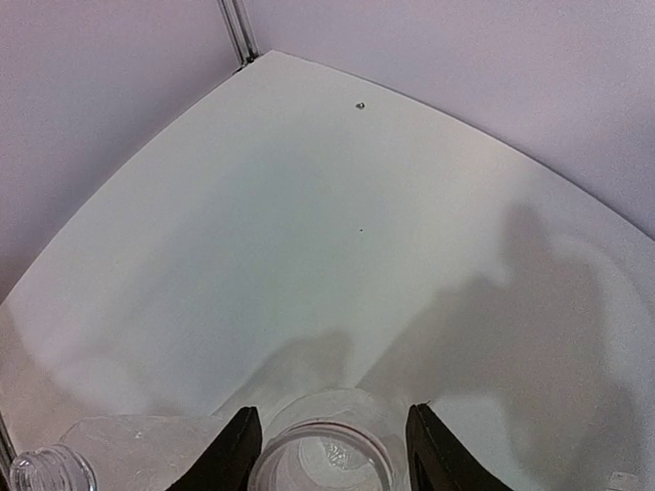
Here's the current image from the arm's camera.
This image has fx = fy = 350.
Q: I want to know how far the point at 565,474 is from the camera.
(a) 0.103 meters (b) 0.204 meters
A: (b) 0.204 meters
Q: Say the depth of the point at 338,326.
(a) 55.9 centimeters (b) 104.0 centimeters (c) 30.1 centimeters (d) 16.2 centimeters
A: (c) 30.1 centimeters
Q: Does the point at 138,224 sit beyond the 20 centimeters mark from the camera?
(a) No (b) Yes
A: (b) Yes
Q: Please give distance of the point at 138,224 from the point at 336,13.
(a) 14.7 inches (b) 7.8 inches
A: (a) 14.7 inches
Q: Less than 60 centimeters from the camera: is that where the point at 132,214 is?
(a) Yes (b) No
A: (a) Yes
